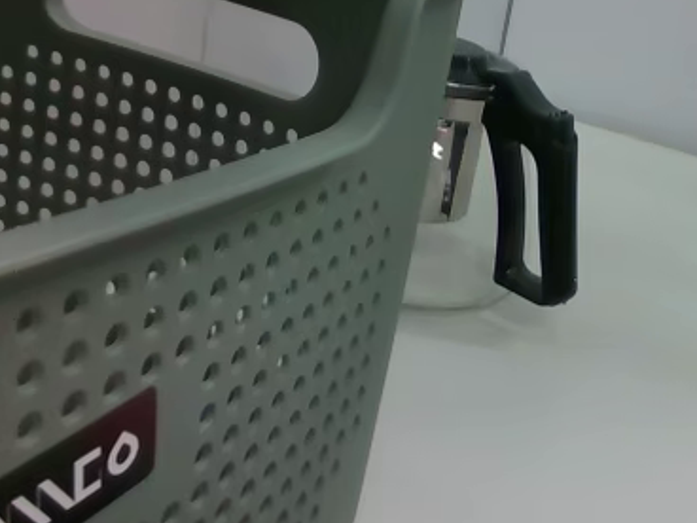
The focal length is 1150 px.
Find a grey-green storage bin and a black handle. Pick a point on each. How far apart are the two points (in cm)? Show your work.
Grey-green storage bin: pixel (141, 376), depth ≈ 22.7 cm
Black handle: pixel (519, 116), depth ≈ 52.7 cm
Offset across the image ≈ 11.7 cm
Depth offset = 52.7 − 22.7 = 30.0 cm
Distance = √(offset across the image² + depth offset²) = √(11.7² + 30.0²) = 32.2 cm
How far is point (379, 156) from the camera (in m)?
0.293
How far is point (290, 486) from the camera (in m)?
0.310
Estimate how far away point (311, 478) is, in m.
0.322
